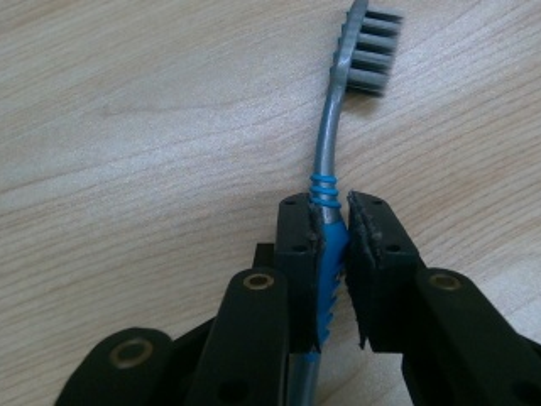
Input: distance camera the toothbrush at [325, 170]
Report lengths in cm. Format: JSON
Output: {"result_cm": 9.0}
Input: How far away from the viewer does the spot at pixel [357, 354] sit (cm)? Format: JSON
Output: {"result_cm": 10.7}
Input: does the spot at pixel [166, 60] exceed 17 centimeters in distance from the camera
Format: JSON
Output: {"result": false}
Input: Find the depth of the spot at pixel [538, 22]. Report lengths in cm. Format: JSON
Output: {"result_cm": 11.4}
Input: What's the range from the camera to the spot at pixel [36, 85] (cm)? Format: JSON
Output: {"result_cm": 12.1}
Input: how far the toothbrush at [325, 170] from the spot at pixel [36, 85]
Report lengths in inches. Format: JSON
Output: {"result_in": 3.9}
